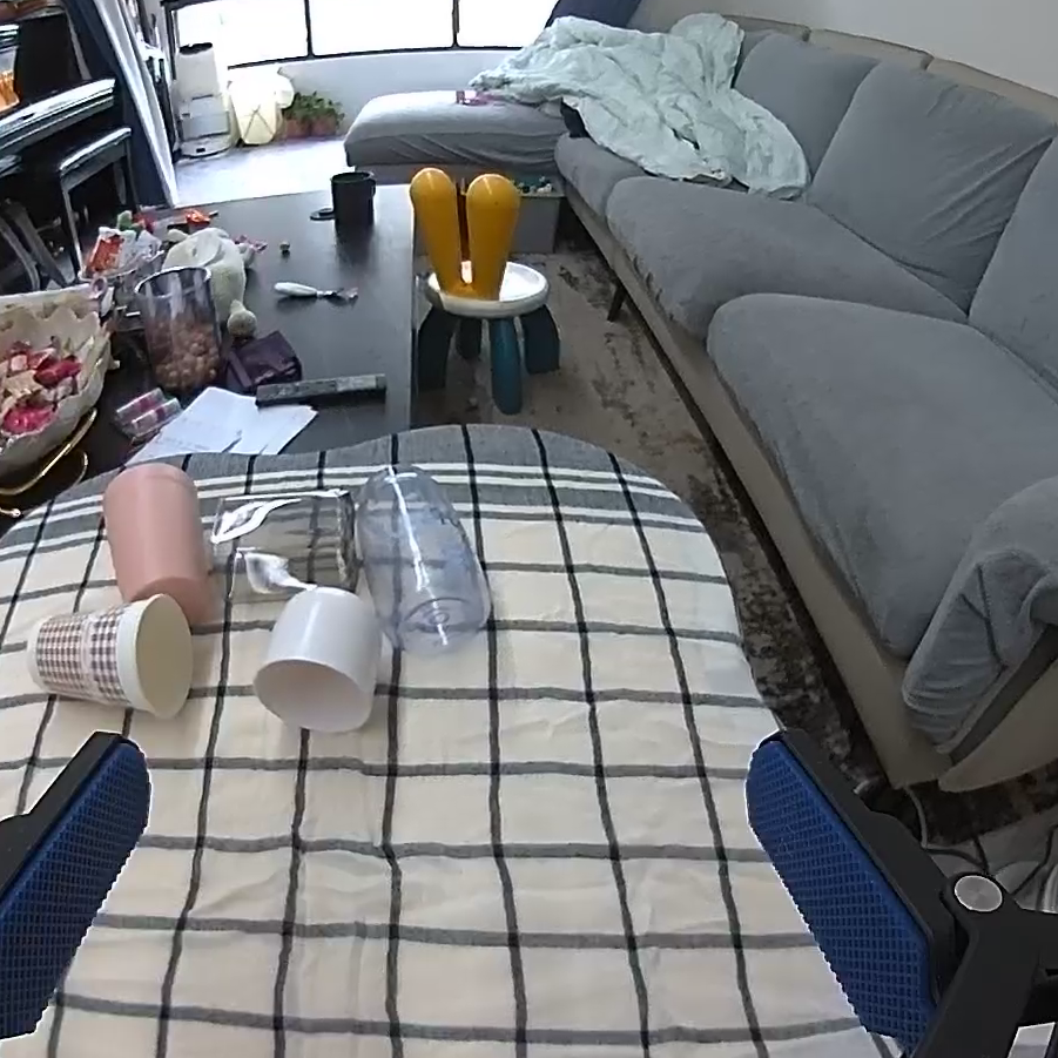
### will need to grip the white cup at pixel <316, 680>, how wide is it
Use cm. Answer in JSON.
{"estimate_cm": 6.2}

